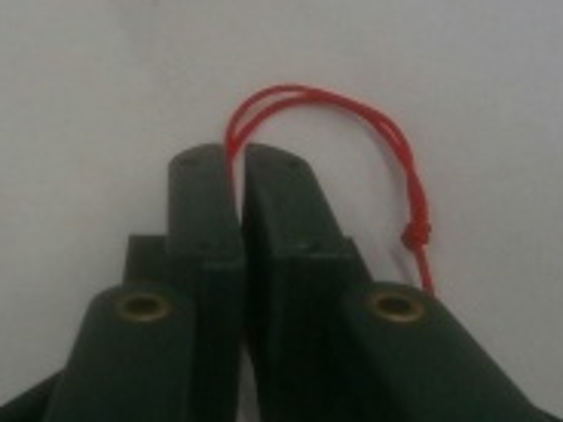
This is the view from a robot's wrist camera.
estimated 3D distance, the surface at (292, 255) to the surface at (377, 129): 6.3 centimeters
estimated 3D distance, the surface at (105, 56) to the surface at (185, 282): 7.4 centimeters
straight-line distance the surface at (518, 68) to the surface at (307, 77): 4.4 centimeters
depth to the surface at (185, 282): 7.4 centimeters
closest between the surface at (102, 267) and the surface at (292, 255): the surface at (292, 255)
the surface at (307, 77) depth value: 13.6 centimeters
